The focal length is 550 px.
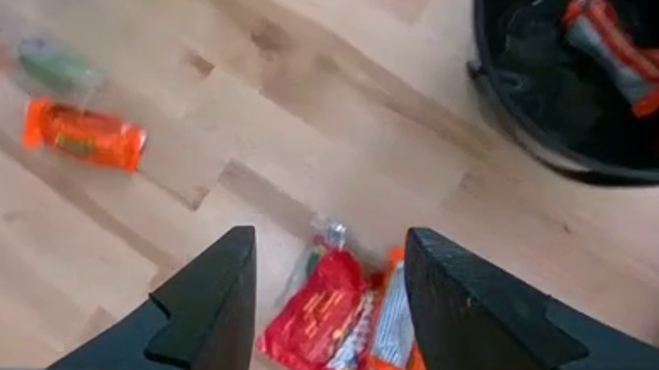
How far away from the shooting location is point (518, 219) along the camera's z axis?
0.343 m

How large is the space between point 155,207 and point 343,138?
132 mm

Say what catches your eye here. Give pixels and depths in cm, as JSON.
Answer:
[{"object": "single orange candy", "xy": [84, 133], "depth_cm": 34.4}, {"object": "black cup", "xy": [644, 16], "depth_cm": 33.4}, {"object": "orange-wrapped candy", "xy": [627, 50], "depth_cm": 31.5}]

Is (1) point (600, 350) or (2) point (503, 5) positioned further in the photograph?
(2) point (503, 5)

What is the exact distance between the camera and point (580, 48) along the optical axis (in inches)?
13.15

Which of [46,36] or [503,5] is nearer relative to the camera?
[503,5]

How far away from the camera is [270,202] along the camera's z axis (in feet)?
1.158

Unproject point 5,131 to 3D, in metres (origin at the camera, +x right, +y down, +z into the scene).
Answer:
(-0.225, -0.037, 0.366)

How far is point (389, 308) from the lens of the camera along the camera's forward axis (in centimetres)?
31.8

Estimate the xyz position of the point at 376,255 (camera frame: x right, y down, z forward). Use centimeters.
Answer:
(2.8, 4.3, 34.8)

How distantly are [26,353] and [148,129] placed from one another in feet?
0.567

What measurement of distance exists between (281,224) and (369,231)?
0.183 ft

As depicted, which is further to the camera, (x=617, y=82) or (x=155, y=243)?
(x=155, y=243)

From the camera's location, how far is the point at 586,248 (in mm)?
340

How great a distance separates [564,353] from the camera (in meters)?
0.065

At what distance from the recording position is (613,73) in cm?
32.1

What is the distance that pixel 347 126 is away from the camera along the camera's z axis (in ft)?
1.152

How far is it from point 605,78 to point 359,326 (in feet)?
0.678
